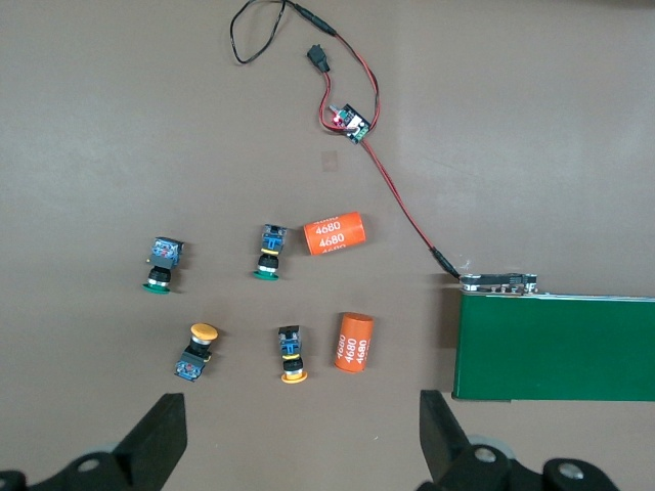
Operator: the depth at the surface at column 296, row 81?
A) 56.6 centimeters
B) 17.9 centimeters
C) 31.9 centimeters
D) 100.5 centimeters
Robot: A)
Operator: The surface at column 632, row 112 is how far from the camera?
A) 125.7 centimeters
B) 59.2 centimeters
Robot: B)
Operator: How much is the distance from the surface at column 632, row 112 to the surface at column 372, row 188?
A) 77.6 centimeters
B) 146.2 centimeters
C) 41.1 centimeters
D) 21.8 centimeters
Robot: C)
